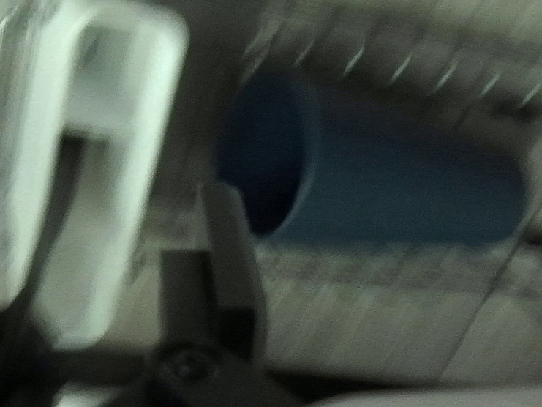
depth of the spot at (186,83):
416 millimetres
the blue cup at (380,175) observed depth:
379 millimetres
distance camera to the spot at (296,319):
527 millimetres
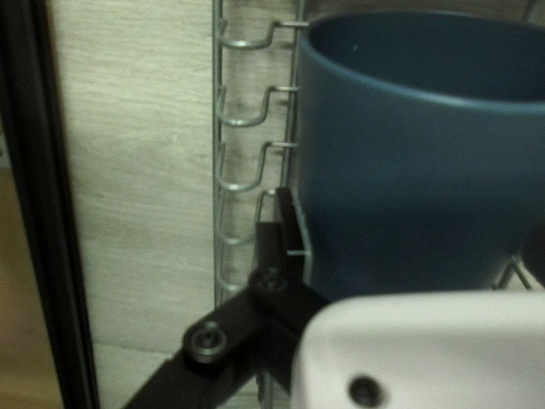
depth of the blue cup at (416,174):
111 millimetres
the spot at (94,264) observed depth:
255 millimetres
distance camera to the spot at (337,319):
82 millimetres
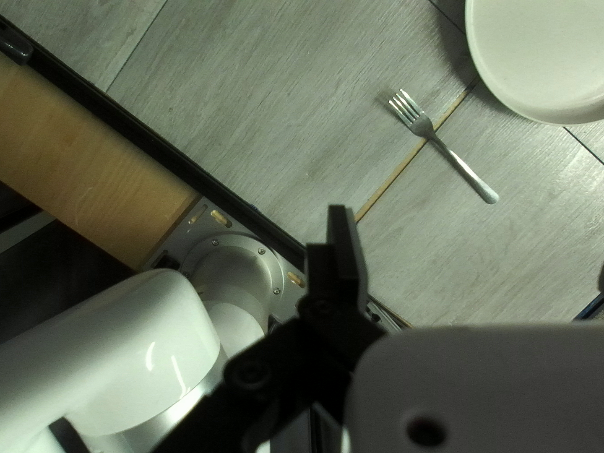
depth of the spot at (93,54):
484 millimetres
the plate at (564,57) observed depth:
497 millimetres
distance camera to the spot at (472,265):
567 millimetres
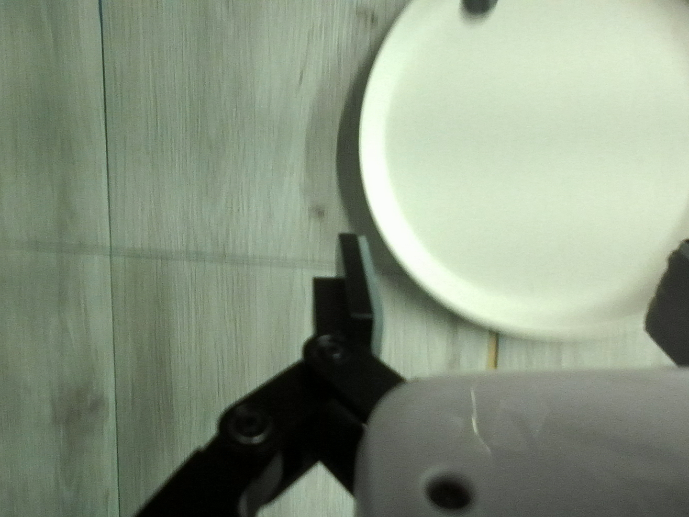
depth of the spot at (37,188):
426 millimetres
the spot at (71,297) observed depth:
437 millimetres
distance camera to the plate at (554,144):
359 millimetres
